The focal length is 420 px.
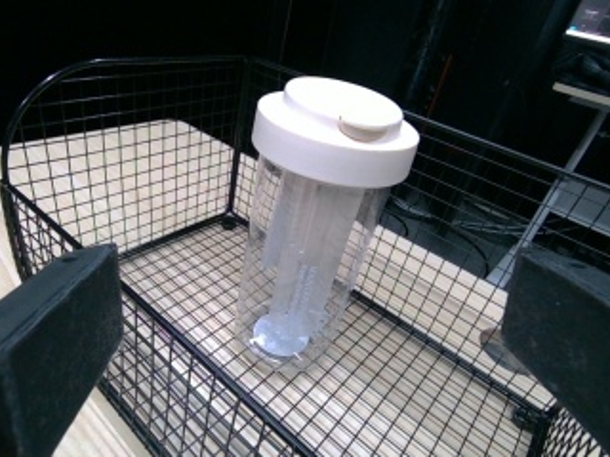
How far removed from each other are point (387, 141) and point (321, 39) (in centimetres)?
144.0

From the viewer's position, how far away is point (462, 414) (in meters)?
0.287

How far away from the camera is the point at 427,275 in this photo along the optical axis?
0.424 metres

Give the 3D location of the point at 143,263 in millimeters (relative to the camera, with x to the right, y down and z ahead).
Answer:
(-138, 30, 345)

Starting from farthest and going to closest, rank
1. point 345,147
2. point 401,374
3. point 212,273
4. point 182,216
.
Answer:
point 182,216 → point 212,273 → point 401,374 → point 345,147

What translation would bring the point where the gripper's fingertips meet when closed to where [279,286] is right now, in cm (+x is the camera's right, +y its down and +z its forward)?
(-1.4, 2.7, 12.6)

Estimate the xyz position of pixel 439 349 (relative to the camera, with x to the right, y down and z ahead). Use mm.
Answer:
(105, 95, 335)

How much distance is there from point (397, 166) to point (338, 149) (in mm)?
33

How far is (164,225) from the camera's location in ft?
1.314

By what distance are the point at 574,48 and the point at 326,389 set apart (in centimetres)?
169.3

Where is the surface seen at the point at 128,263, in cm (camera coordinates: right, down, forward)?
(-15.0, 3.0, 34.1)

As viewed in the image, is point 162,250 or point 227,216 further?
point 227,216

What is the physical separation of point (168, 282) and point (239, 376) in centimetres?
10.7

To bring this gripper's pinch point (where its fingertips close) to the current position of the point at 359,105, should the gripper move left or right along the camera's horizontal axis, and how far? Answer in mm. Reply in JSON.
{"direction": "right", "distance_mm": 26}

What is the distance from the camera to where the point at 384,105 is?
0.208m

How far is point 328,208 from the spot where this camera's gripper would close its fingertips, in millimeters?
96

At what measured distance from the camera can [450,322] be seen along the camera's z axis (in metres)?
0.369

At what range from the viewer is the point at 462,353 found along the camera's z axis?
1.116 ft

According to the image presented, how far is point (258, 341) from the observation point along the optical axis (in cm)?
26.9

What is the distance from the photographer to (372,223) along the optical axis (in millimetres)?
225

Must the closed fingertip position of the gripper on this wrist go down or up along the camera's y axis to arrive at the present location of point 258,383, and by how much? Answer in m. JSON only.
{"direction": "down", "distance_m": 0.096}

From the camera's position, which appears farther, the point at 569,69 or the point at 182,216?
the point at 569,69

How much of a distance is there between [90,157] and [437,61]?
1402 millimetres

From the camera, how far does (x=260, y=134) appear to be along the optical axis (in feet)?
0.660

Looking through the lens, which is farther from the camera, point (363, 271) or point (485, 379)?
point (363, 271)

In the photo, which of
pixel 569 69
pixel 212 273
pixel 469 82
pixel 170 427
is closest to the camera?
pixel 170 427

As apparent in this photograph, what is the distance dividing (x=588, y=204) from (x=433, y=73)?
0.767 metres
